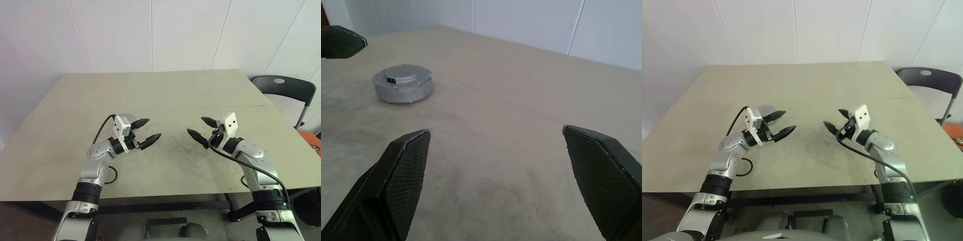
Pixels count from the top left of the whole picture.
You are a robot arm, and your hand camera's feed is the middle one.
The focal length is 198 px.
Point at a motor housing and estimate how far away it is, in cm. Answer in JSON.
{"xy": [402, 83], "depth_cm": 29.8}
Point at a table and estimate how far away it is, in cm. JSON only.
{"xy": [522, 150], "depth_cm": 23.5}
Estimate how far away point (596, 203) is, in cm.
7.3
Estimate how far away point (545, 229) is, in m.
0.16
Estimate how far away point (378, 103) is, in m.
0.31
